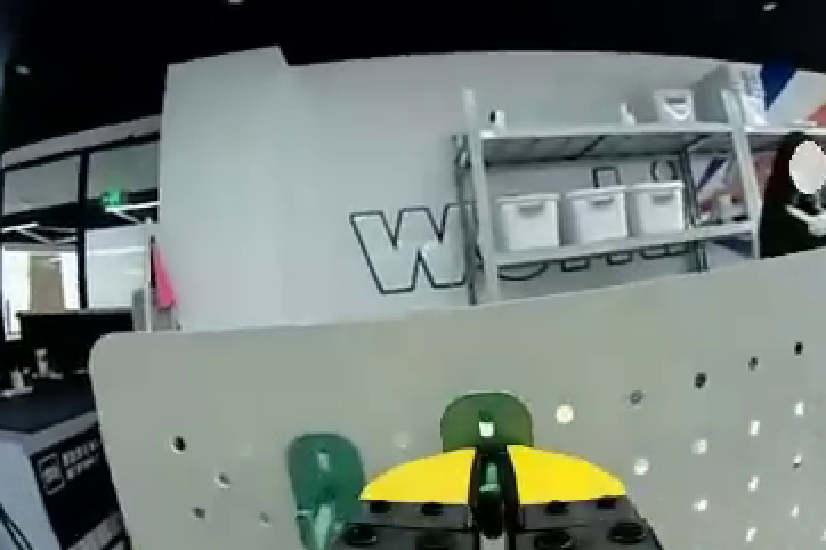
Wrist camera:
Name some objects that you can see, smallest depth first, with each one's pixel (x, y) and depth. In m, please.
- white storage bin: [525, 222]; 2.107 m
- white storage bin: [589, 215]; 2.186 m
- white storage bin: [653, 208]; 2.239 m
- white storage bin: [662, 106]; 2.490 m

